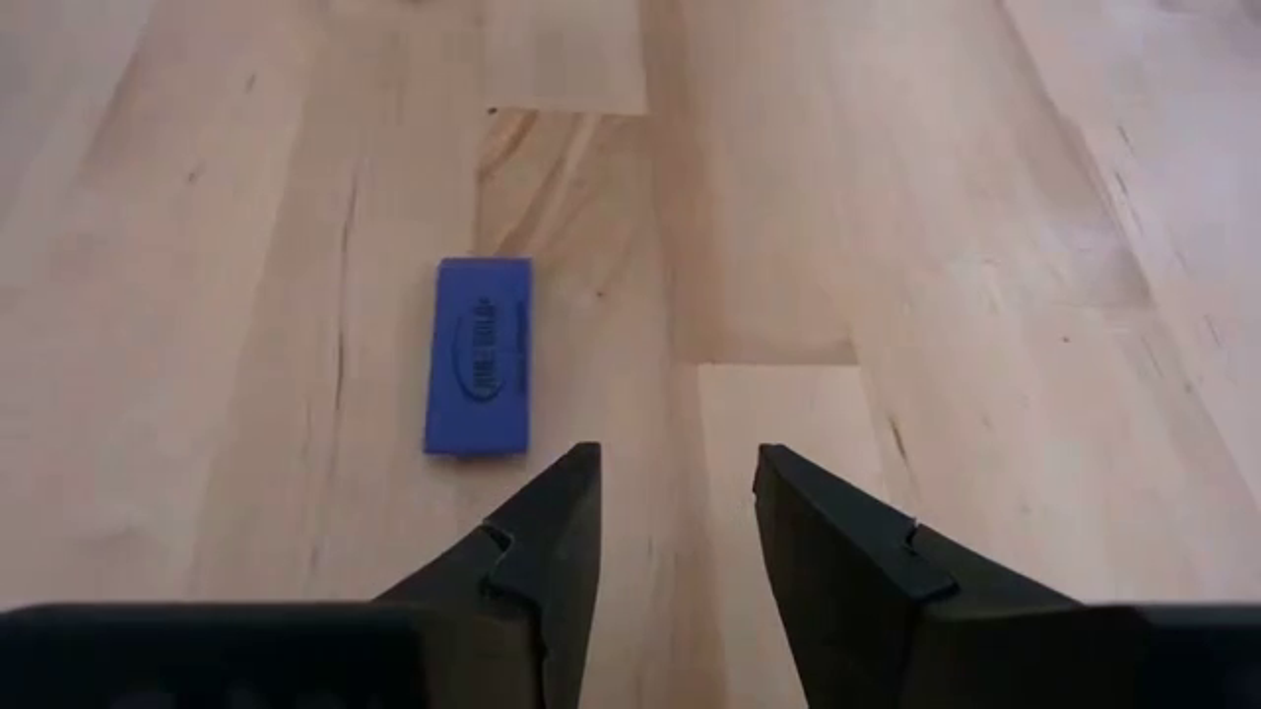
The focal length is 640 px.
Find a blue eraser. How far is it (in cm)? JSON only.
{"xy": [479, 363], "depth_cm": 13.4}
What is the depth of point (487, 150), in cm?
17.0
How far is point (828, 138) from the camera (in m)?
0.189
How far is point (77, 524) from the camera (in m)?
0.116
